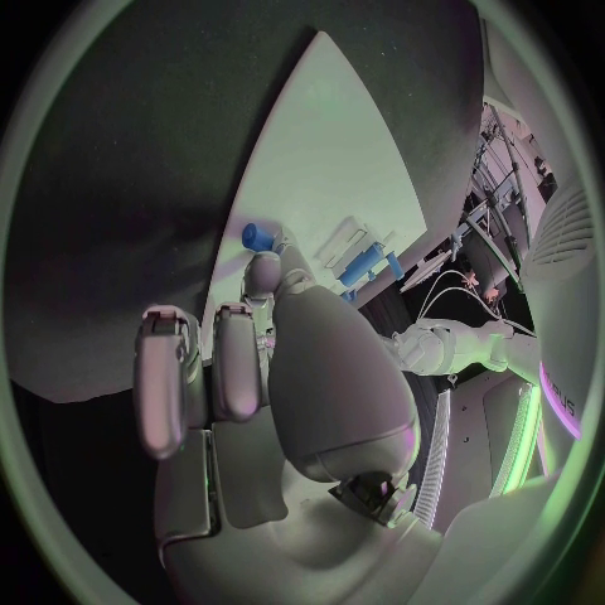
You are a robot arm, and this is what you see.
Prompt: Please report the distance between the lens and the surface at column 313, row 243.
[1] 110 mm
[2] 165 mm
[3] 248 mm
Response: 2

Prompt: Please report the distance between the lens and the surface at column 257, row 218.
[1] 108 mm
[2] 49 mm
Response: 1

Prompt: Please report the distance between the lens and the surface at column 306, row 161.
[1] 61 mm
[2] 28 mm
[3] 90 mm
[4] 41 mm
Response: 3

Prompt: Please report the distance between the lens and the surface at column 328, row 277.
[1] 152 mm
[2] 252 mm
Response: 2

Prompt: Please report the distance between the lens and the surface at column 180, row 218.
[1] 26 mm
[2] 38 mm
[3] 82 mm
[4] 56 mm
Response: 3

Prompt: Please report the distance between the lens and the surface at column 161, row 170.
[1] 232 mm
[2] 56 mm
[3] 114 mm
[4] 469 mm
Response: 2

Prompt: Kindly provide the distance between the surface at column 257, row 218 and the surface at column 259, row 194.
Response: 16 mm.

